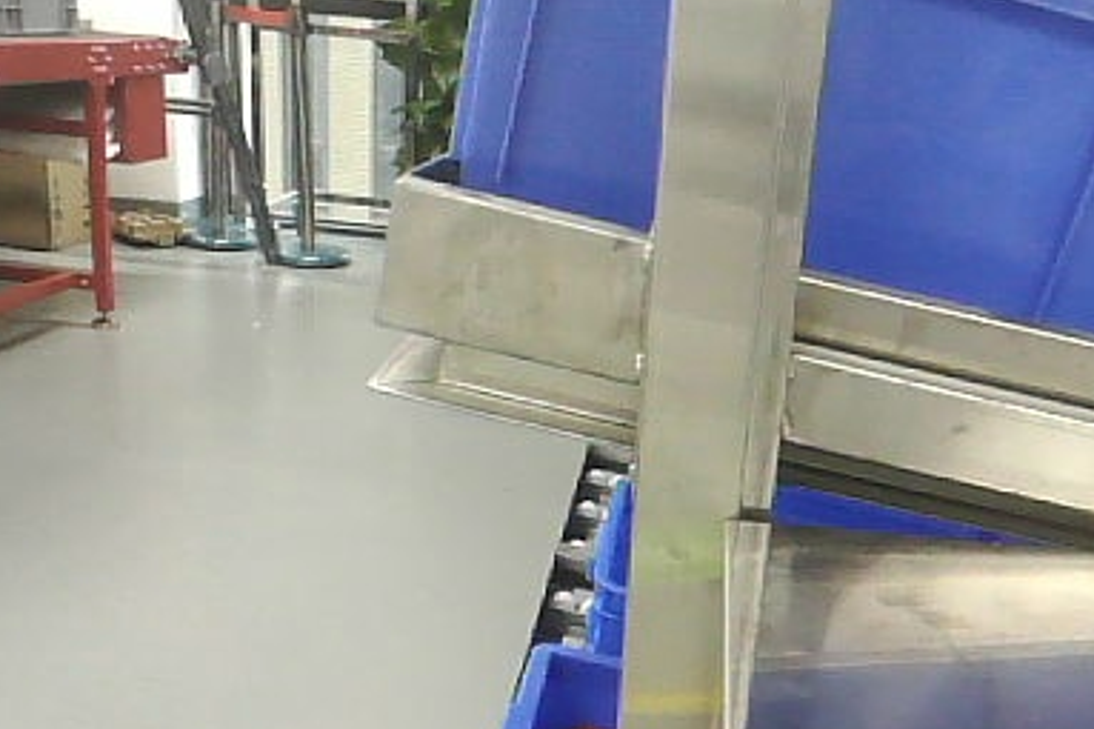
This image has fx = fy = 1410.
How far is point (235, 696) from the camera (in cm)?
176.3
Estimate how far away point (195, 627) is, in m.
1.937
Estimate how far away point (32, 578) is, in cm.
206.1
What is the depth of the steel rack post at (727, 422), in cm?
62.4
